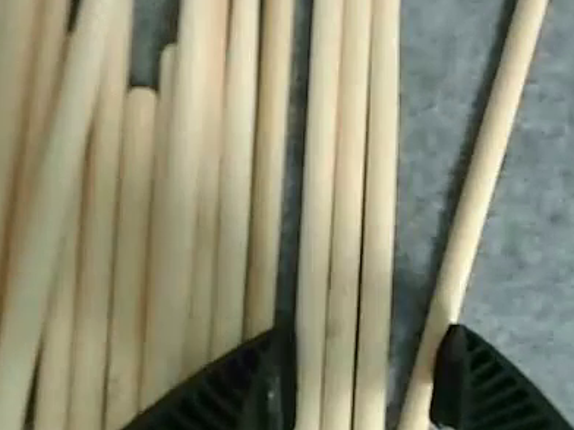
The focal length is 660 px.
Prompt: depth of the chopsticks at pixel [217, 167]
Roughly is fine. Write numbers in words.
Response: One hundred twenty-three millimetres

Prompt: How much distance separates the camera from the spot at [305, 391]? Roughly is fine. Write numbers in words.
Response: One hundred twenty-three millimetres

Prompt: Let me know the depth of the spot at [82, 22]. Roughly is fine. Write numbers in words.
Response: One hundred eighteen millimetres

Prompt: What's the camera depth reading for the spot at [2, 209]? Roughly is fine. Write numbers in words.
Response: One hundred seventeen millimetres

Prompt: Estimate depth: the spot at [141, 163]. Roughly is fine. Write numbers in words.
Response: One hundred twenty-two millimetres

Prompt: In this picture, how far from the camera is the spot at [571, 19]? Roughly is fine. Write numbers in words.
Response: One hundred thirty-five millimetres

